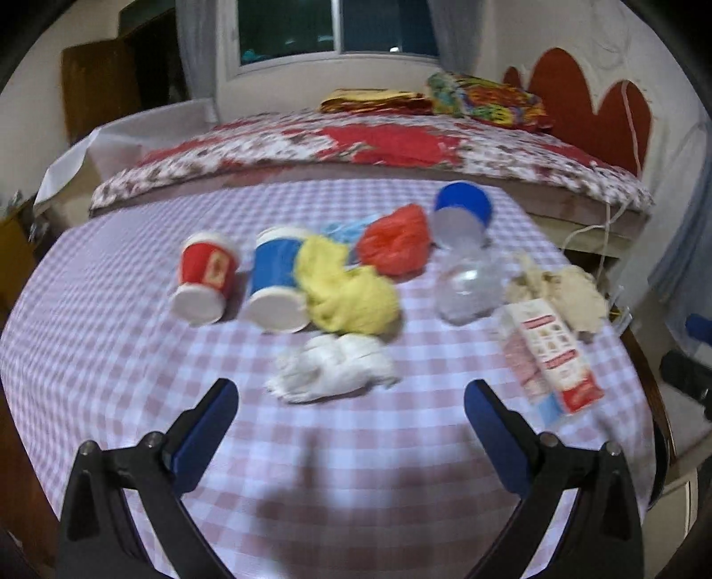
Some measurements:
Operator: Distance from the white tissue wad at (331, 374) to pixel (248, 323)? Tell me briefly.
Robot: Approximately 11.8 centimetres.
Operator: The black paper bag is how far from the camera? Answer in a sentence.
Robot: There isn't a black paper bag in this view.
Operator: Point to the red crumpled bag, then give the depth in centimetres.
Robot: (393, 245), 26.2 centimetres
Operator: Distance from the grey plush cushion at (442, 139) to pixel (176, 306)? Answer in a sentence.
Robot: The camera can't see the grey plush cushion from here.
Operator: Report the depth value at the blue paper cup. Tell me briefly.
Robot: 21.0 centimetres, roughly.
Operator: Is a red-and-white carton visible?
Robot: yes
